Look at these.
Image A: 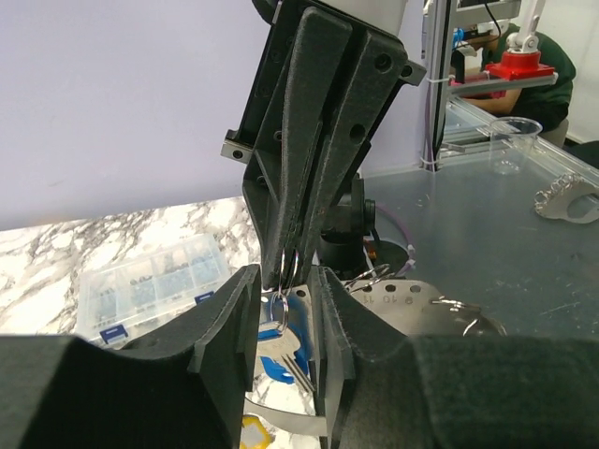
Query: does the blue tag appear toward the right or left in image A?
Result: left
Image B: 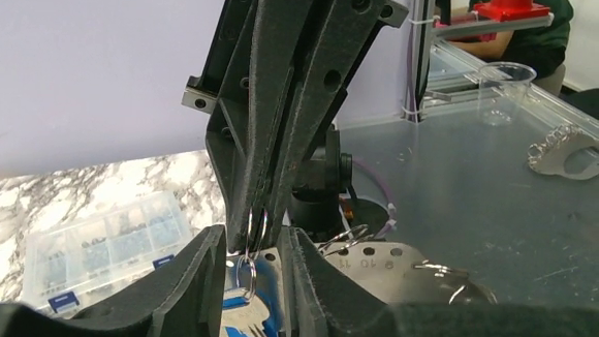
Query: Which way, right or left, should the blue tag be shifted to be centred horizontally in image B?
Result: right
